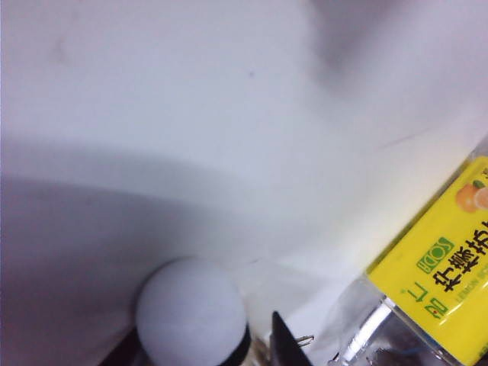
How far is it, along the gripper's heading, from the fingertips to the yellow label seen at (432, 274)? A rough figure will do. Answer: 2in
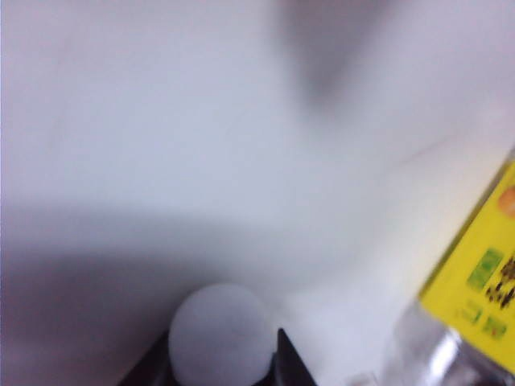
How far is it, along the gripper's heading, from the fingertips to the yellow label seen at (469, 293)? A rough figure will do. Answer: 2in
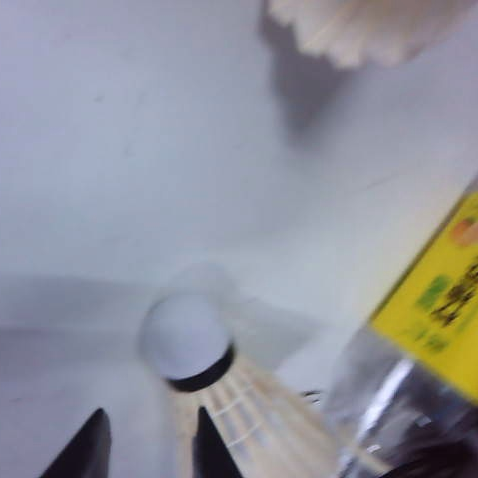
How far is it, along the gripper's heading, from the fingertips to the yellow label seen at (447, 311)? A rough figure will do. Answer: 4in
